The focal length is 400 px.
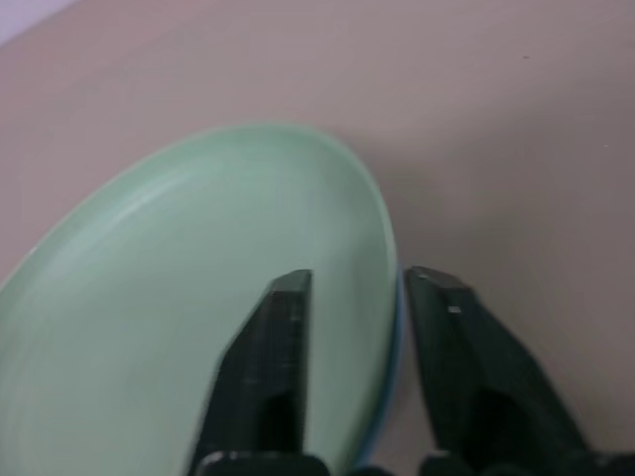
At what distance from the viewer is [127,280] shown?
0.621 feet

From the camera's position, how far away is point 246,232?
0.168 m

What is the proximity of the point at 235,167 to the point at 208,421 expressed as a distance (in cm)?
13.8

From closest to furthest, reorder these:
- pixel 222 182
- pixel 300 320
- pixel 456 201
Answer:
1. pixel 300 320
2. pixel 456 201
3. pixel 222 182

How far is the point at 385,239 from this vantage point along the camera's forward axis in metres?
0.108

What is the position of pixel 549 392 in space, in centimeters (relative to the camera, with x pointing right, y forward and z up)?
(3.8, 6.6, -2.6)

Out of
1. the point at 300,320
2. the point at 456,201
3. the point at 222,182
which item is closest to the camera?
the point at 300,320

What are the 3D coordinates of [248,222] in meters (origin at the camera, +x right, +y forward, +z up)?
(-0.029, 0.170, 0.007)

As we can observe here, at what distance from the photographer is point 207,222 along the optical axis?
183 mm

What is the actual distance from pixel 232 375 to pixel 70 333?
0.529 feet

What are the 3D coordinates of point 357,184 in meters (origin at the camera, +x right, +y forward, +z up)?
(0.013, 0.132, 0.018)

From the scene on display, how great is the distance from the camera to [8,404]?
0.584ft

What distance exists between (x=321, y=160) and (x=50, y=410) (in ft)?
0.517

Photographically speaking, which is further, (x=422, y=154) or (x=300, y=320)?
(x=422, y=154)

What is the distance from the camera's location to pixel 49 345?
0.188m

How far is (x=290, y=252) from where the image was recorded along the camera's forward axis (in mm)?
148

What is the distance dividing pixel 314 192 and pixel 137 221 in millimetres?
104

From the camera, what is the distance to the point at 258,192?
0.564 feet

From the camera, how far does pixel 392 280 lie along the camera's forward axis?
0.092m

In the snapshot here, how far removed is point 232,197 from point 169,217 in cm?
3.8

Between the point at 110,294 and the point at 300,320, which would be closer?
the point at 300,320

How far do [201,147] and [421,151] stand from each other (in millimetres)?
104
